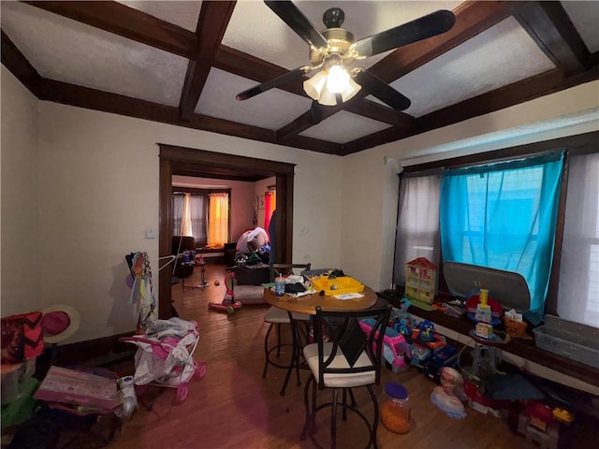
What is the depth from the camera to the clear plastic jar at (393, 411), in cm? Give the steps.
Opposite edges: (396, 382), (396, 434)
Actual size across the line of sight: about 36.9 cm
Size in pixels = 434 - 382 = 52 px
Focal length: about 230 px
Distance = focal length * actual size / size in pixels = 230 * 36.9 / 52 = 163.2 cm
